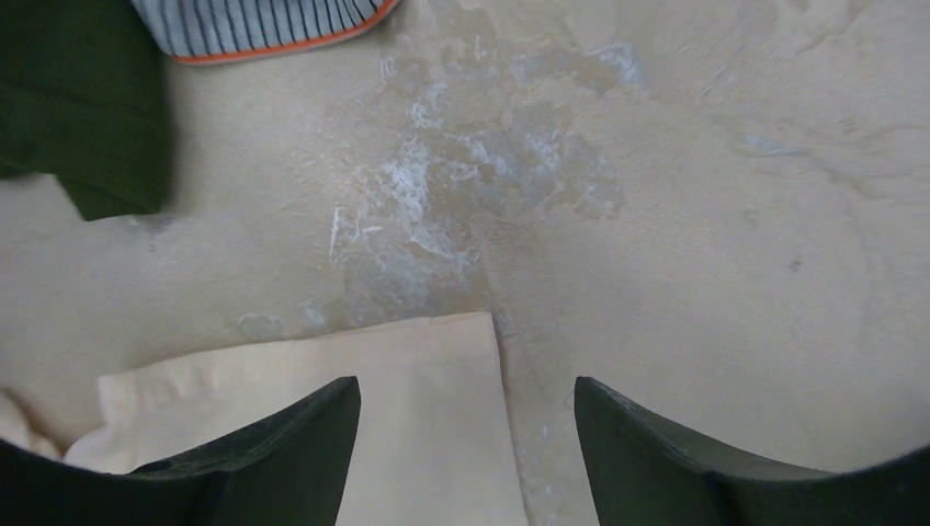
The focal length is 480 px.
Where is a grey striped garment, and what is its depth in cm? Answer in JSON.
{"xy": [207, 32], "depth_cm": 18.9}
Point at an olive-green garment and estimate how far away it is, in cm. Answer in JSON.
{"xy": [86, 121], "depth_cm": 16.5}
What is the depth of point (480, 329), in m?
0.203
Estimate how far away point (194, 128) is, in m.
0.199
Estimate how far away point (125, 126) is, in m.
0.172
